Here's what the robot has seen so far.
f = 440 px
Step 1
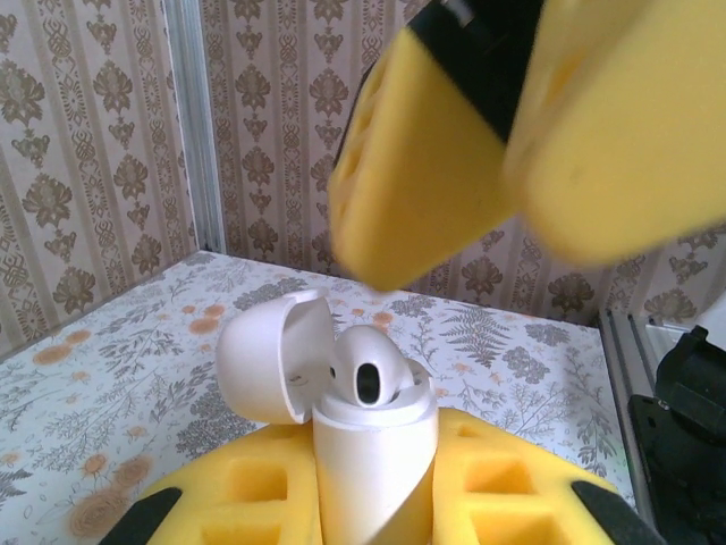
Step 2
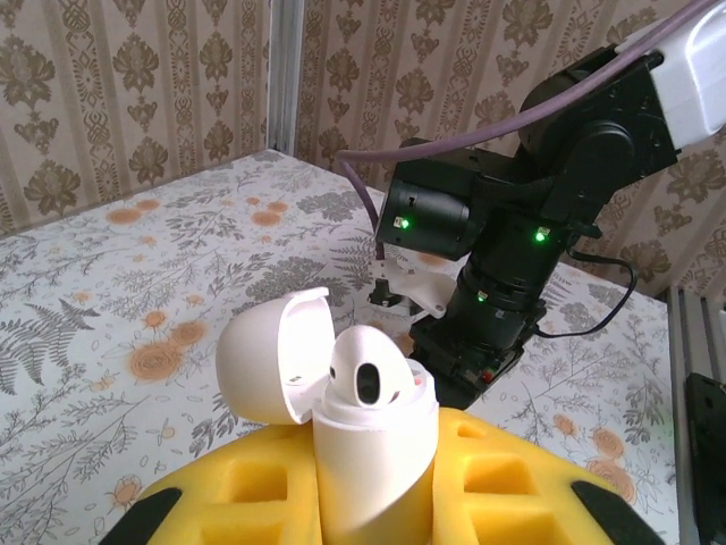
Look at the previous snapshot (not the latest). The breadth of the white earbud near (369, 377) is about 1.2 cm.
